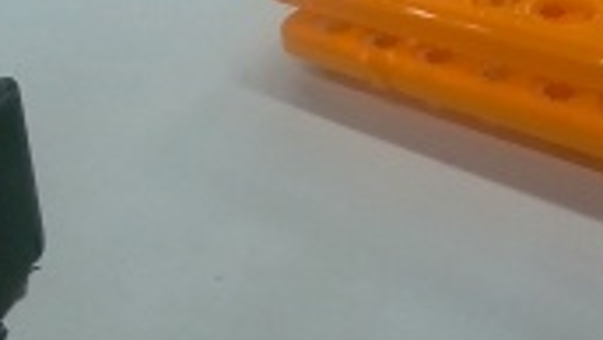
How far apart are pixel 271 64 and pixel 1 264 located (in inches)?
9.13

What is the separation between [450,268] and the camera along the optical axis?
8.50 inches

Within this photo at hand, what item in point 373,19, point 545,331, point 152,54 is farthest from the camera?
point 152,54

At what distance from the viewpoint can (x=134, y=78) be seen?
0.312m

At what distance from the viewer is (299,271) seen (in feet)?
0.732

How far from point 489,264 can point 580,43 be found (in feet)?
0.220

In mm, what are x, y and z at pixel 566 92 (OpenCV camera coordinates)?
(82, -24, 229)

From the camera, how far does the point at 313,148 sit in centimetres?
26.4

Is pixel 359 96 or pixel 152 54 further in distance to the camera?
pixel 152 54

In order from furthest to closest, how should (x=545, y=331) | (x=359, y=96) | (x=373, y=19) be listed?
(x=359, y=96)
(x=373, y=19)
(x=545, y=331)

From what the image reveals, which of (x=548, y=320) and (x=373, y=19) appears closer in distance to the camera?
(x=548, y=320)

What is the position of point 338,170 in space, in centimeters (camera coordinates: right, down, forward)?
(1.3, 0.0, 25.3)

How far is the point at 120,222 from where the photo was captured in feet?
0.821

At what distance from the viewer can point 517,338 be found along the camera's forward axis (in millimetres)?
195

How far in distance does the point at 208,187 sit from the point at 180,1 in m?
0.133

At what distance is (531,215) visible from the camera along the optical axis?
0.739ft

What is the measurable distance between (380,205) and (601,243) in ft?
0.218

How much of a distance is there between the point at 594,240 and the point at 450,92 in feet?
0.214

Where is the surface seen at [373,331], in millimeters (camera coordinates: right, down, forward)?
(19, 42, 204)

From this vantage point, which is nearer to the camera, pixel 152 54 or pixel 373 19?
pixel 373 19

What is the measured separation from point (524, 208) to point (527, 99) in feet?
0.110

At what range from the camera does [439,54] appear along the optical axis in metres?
0.253

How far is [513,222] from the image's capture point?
0.738ft
